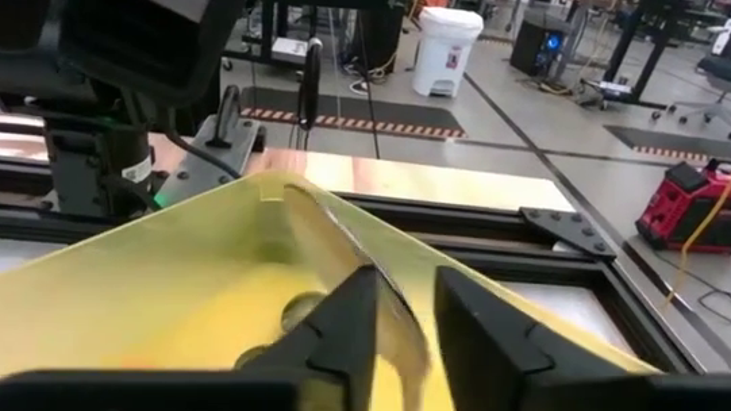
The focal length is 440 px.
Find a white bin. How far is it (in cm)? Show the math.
Location: (450, 25)
Edges: (443, 94), (452, 9)
Size in the image = √((452 - 443)² + (94 - 9)²) = 85 px
True size ≈ 60.8 cm
Distance = focal length × true size / size in the image = 440 × 60.8 / 85 = 314.7 cm
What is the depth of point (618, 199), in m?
2.395
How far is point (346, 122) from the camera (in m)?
2.719
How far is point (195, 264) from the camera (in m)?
0.239
